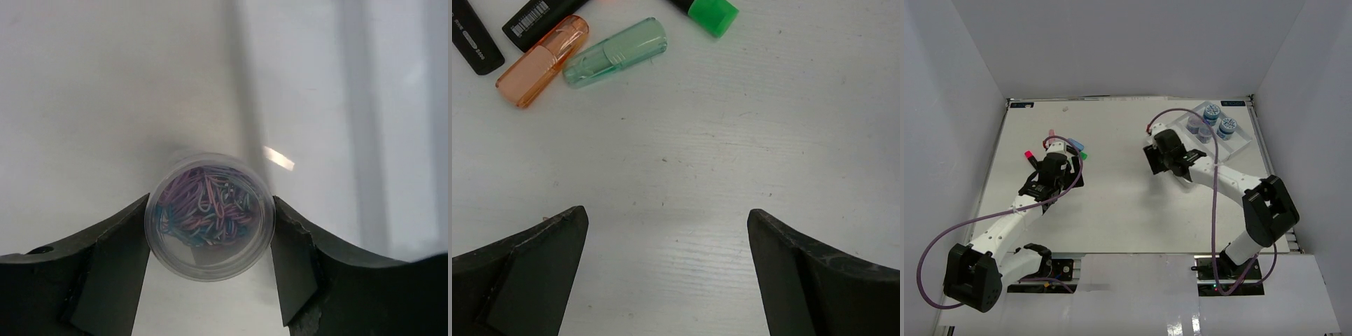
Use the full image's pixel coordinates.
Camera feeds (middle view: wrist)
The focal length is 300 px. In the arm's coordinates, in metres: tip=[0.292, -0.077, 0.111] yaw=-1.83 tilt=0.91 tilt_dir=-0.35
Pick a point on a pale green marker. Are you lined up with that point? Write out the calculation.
Pale green marker: at (615, 52)
Spot straight below the gripper: (657, 204)
Offset right in the image ≈ -0.034 m
Offset up in the image ≈ 0.117 m
Image right, in the arm's axes = (cos(yaw), sin(yaw)) = (cos(-1.83), sin(-1.83)) = (-0.256, -0.967)
Image up, in the arm's axes = (-sin(yaw), cos(yaw)) = (0.967, -0.256)
Move = offset right * image right + offset up * image up = -0.034 * (-0.256, -0.967) + 0.117 * (0.967, -0.256) = (0.122, 0.003) m
Goal = tip + move = (0.292, -0.077) + (0.122, 0.003) = (0.414, -0.074) m
Distance to move = sqrt(0.122^2 + 0.003^2) = 0.122 m
Lined up (within 0.02 m)? 0.122 >= 0.02, so no
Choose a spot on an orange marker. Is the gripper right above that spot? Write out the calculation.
Orange marker: at (543, 62)
Spot straight below the gripper: (657, 204)
Offset right in the image ≈ -0.087 m
Offset up in the image ≈ 0.107 m
Image right, in the arm's axes = (cos(yaw), sin(yaw)) = (cos(-1.83), sin(-1.83)) = (-0.256, -0.967)
Image up, in the arm's axes = (-sin(yaw), cos(yaw)) = (0.967, -0.256)
Move = offset right * image right + offset up * image up = -0.087 * (-0.256, -0.967) + 0.107 * (0.967, -0.256) = (0.126, 0.057) m
Goal = tip + move = (0.292, -0.077) + (0.126, 0.057) = (0.418, -0.020) m
Distance to move = sqrt(0.126^2 + 0.057^2) = 0.138 m
Lined up (within 0.02 m)? 0.138 >= 0.02, so no
